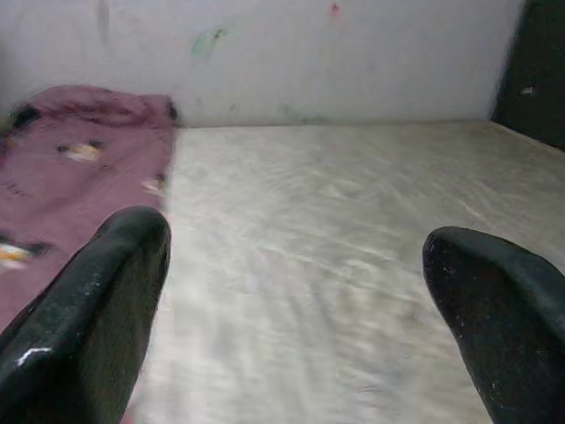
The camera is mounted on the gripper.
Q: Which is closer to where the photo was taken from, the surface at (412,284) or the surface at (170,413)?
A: The surface at (170,413).
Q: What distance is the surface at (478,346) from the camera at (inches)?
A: About 3.3 inches.
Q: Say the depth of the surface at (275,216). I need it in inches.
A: About 35.4 inches.
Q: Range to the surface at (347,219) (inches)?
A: About 35.5 inches.
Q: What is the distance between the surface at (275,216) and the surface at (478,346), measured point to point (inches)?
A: About 32.2 inches.
